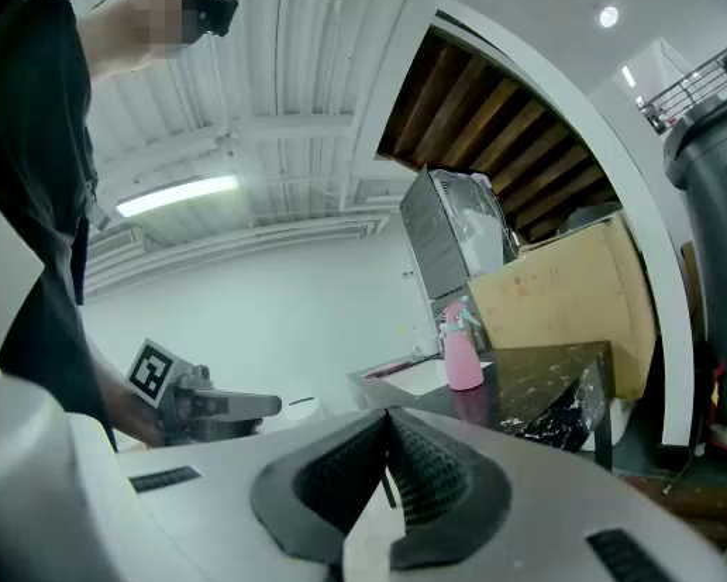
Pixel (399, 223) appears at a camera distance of 3.4 metres.
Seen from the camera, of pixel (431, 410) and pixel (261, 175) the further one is pixel (261, 175).
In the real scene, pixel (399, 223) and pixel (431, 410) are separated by 3.3 metres, point to point.
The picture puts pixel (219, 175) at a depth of 1.5 metres.
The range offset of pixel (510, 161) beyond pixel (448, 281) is 0.3 metres.
